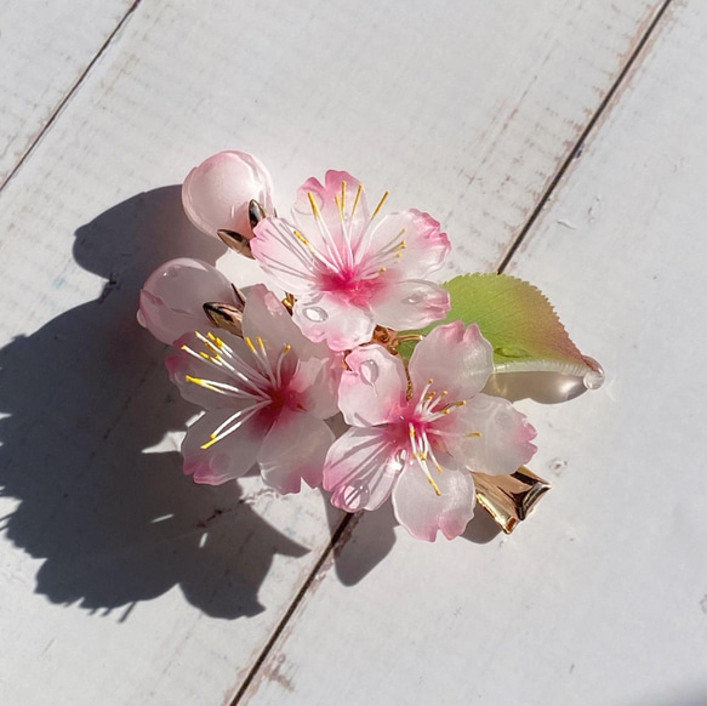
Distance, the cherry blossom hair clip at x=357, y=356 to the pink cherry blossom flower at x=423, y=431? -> About 1.5cm
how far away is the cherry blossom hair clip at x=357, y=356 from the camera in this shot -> About 17.3cm
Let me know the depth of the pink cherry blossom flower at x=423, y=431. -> About 17.7cm
